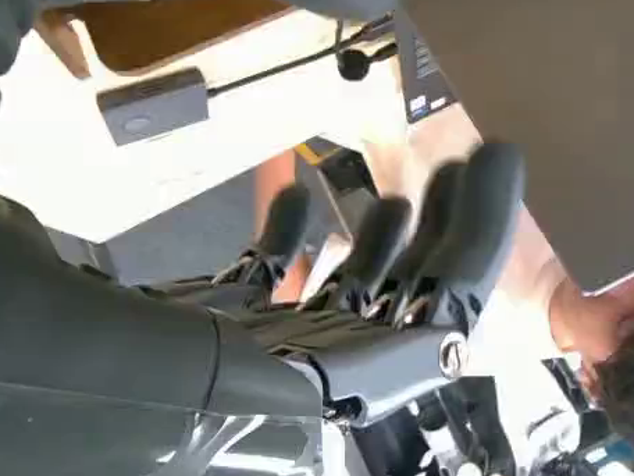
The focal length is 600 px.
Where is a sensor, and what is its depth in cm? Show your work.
Pixel: (150, 103)
Opposite edges: (105, 120), (208, 92)
Size in the image = sqrt((208 - 105)**2 + (120 - 92)**2) = 107 px
Actual size ~ 6.8 cm
Depth = focal length * actual size / size in the image = 600 * 6.8 / 107 = 38.1 cm
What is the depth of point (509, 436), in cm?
173.7
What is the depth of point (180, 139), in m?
0.49
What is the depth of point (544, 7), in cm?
38.7
